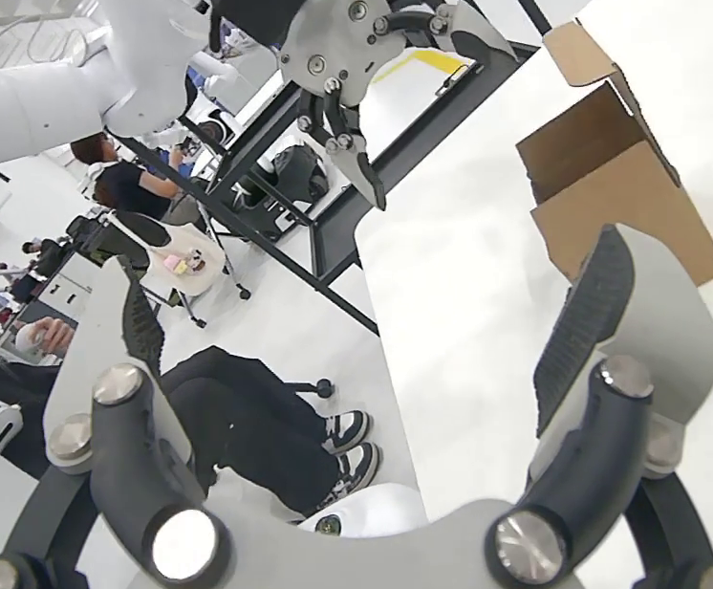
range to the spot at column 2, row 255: 149 in
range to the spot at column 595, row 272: 4 in
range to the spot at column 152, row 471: 3 in
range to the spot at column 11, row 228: 151 in
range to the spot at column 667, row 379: 3 in
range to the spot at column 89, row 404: 3 in
